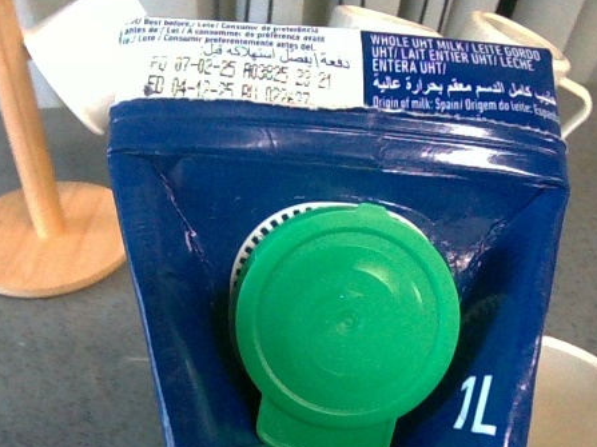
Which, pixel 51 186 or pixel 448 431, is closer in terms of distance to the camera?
pixel 448 431

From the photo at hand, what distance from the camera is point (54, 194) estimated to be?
0.358 meters

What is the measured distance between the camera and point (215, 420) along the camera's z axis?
69 millimetres

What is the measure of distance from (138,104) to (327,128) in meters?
0.027

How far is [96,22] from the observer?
0.297m

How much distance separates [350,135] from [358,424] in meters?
0.040

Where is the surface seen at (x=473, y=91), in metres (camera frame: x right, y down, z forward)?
(0.026, -0.019, 0.083)

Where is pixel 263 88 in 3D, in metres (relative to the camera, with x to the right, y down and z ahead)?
(-0.005, -0.019, 0.079)

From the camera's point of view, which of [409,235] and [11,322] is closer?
[409,235]

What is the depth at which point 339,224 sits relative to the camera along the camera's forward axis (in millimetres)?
70

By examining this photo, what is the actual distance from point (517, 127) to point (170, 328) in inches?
2.27

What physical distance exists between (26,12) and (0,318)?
1.002 ft

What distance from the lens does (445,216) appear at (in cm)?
8.0

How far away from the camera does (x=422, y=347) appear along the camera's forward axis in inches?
2.78

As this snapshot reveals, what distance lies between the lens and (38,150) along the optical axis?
0.332m

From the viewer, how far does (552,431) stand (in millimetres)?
256

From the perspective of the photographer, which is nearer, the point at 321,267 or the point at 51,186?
the point at 321,267

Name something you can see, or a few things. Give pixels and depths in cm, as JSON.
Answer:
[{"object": "green cap", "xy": [341, 328], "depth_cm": 7.0}]
